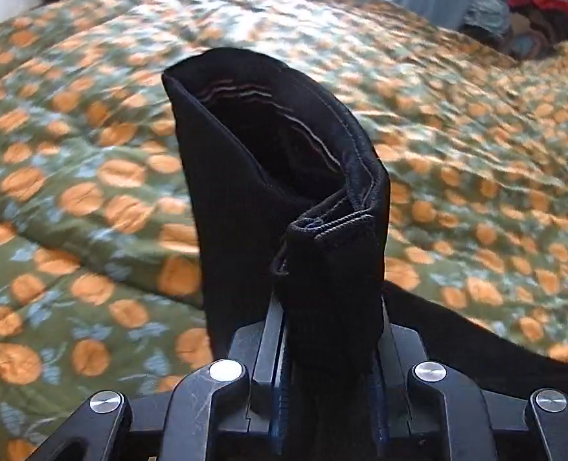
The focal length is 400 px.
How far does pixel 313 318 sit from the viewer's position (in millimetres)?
91

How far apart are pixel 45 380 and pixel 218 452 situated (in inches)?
10.57

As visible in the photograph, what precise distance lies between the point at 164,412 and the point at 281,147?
10.4cm

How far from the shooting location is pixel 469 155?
0.704 m

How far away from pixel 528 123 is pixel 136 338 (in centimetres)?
106.5

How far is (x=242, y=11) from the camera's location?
1020mm

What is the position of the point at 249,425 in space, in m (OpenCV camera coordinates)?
(-0.008, 0.038, 0.072)

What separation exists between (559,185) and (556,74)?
0.797 metres

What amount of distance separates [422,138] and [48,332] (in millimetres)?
662

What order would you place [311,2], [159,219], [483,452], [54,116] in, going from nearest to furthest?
[483,452]
[159,219]
[54,116]
[311,2]

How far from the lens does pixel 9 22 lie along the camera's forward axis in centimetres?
64.3

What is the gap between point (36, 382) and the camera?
25.0 centimetres

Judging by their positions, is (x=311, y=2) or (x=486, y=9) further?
(x=486, y=9)

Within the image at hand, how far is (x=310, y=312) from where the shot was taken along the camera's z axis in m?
0.091

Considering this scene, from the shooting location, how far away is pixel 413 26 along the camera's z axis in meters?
1.429

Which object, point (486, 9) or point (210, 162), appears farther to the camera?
point (486, 9)

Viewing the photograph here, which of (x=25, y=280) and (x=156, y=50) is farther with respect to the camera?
(x=156, y=50)

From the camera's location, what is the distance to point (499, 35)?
2023 mm

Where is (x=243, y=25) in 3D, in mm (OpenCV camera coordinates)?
(-115, -522, 932)

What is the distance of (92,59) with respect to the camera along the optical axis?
24.90 inches

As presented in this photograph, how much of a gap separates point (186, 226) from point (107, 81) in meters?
0.370

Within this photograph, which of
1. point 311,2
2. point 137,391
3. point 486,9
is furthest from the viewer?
point 486,9

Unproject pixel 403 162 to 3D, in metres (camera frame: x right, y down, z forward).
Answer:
(0.181, -0.102, 0.586)
